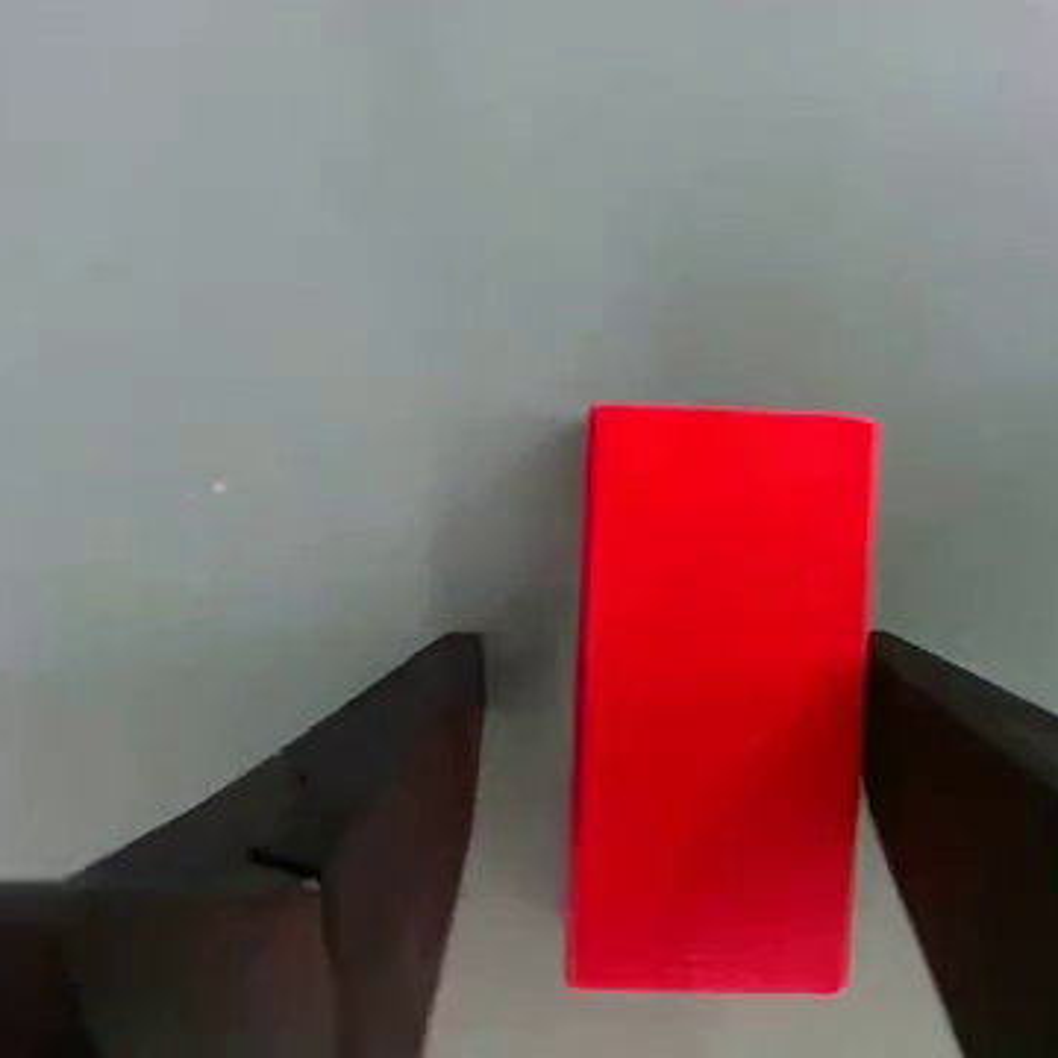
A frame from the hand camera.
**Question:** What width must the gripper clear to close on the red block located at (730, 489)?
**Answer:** 2.7 centimeters

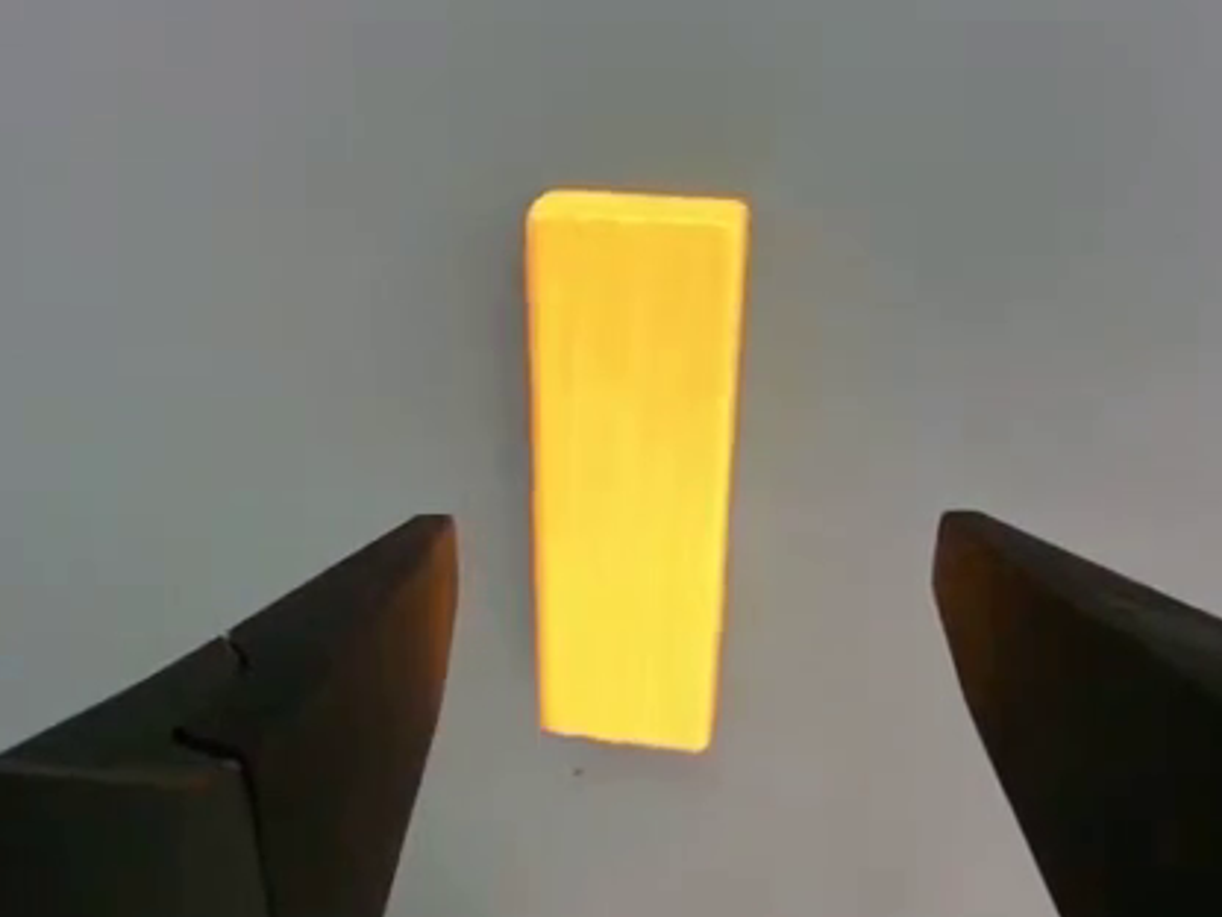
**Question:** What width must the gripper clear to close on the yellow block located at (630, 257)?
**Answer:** 2.8 centimeters

